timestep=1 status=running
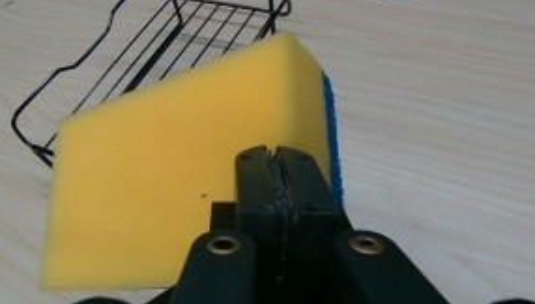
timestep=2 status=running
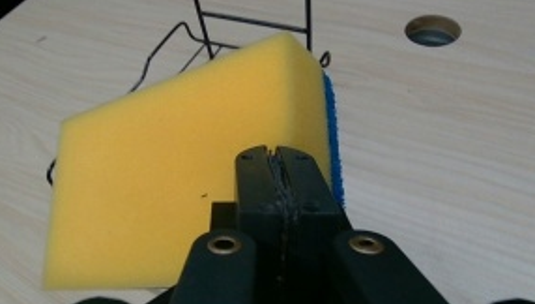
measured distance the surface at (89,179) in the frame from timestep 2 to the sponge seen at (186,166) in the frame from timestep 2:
5.5cm
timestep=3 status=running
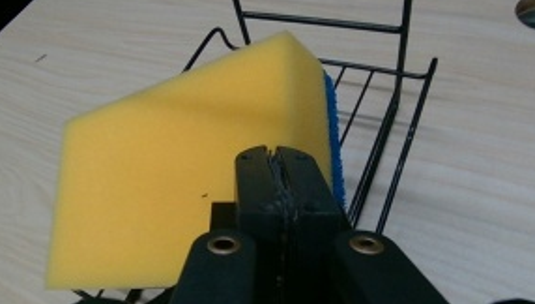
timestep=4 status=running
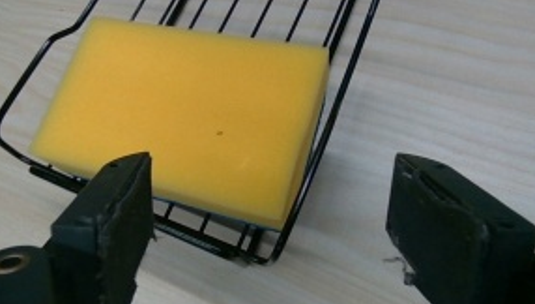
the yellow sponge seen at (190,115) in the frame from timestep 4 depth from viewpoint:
16.0cm
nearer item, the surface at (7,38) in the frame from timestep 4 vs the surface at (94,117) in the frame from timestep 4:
The surface at (94,117) in the frame from timestep 4
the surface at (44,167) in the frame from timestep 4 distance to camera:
18.8cm
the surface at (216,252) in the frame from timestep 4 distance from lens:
16.5cm
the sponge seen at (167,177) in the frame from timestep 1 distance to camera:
14.3cm
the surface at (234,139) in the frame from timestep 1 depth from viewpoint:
13.1cm
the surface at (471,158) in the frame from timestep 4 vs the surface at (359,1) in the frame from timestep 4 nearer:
The surface at (471,158) in the frame from timestep 4
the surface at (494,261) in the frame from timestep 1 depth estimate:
24.2cm
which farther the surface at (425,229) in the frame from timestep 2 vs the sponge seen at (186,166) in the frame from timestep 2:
The surface at (425,229) in the frame from timestep 2
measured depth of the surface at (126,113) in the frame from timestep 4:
16.5cm
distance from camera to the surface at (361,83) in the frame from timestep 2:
37.3cm
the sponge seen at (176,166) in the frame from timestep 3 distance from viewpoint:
14.2cm
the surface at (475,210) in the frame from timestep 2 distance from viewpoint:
28.3cm
